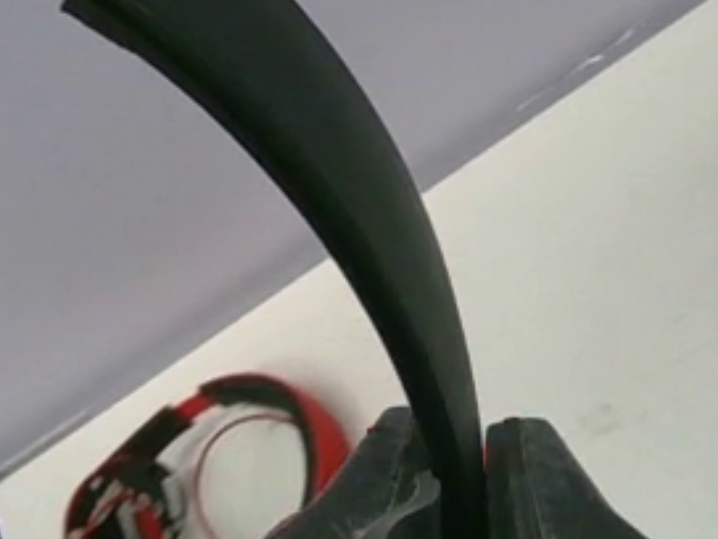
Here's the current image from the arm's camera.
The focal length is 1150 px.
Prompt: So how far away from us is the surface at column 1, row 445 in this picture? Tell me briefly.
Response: It's about 92.3 cm away.

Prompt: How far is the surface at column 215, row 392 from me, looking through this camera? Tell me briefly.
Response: Maybe 76.8 cm.

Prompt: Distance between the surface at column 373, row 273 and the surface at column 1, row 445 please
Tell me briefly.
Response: My estimate is 87.1 cm.

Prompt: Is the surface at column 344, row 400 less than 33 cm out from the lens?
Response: no

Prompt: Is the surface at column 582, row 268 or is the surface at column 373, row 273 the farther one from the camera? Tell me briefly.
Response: The more distant is the surface at column 582, row 268.

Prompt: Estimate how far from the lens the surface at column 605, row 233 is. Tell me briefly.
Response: Looks like 65.6 cm.

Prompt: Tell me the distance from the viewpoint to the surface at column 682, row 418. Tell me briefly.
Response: Roughly 58.4 cm.

